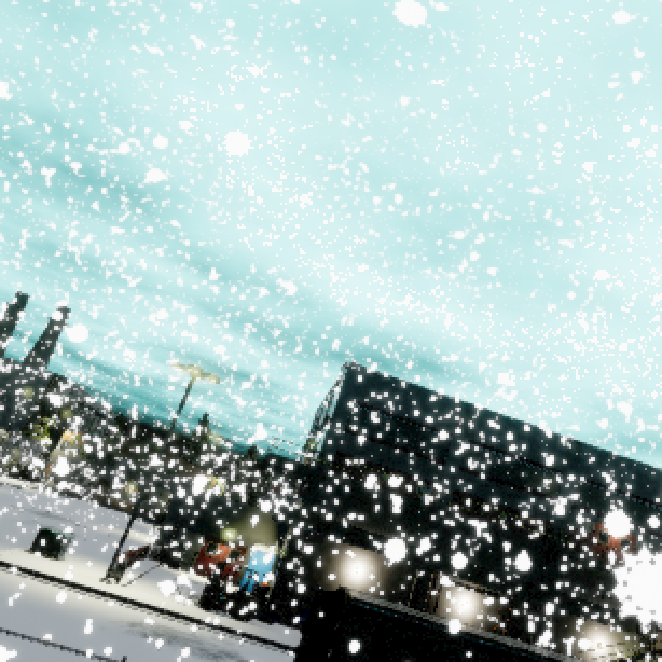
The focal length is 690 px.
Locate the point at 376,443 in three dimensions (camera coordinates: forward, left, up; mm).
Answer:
(45738, -3426, -6937)

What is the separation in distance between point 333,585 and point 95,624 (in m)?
19.6

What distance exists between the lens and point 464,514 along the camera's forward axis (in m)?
45.2

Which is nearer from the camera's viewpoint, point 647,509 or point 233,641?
point 233,641

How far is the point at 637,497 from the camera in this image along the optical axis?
152 feet

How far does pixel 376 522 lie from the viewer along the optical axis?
44.7m

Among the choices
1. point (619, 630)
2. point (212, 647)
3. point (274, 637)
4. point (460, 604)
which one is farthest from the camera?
point (460, 604)

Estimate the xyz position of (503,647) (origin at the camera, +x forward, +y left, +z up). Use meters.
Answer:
(15.66, -3.94, -6.80)

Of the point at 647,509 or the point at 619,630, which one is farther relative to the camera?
the point at 647,509

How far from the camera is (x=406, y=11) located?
2.99 meters

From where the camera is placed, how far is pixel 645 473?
46.9 metres

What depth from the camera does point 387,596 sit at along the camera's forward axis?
4377 centimetres

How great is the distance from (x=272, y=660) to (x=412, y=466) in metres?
18.5

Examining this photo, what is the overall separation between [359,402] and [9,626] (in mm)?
26216

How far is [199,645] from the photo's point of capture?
92.0ft

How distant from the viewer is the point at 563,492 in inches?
1806

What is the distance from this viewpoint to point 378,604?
15.7 m

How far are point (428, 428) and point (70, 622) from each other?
25631 millimetres

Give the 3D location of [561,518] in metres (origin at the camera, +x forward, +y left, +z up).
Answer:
(45.50, -15.58, -12.11)

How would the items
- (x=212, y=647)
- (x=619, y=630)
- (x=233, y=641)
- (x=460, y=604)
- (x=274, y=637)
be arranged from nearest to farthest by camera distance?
(x=212, y=647) < (x=233, y=641) < (x=274, y=637) < (x=619, y=630) < (x=460, y=604)

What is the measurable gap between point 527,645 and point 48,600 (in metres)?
18.4

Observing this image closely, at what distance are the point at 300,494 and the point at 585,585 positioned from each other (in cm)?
2019
